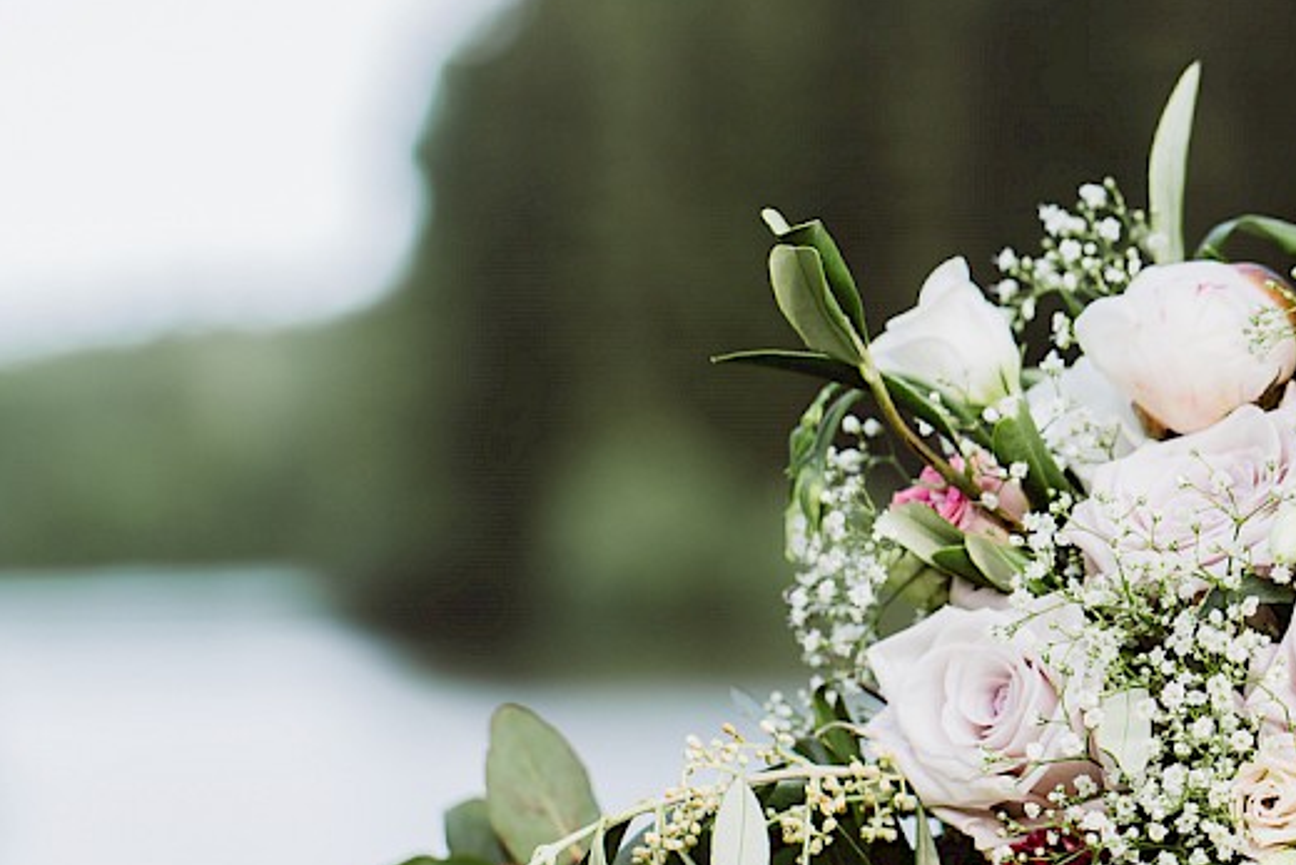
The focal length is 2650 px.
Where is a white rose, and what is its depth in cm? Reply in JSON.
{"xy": [983, 714], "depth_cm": 63.6}
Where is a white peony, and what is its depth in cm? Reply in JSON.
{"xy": [1192, 340], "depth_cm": 65.3}
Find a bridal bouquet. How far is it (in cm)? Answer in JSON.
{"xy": [1264, 661], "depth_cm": 62.7}
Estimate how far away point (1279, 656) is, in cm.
62.8
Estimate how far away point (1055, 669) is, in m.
0.63
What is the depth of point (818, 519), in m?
0.68
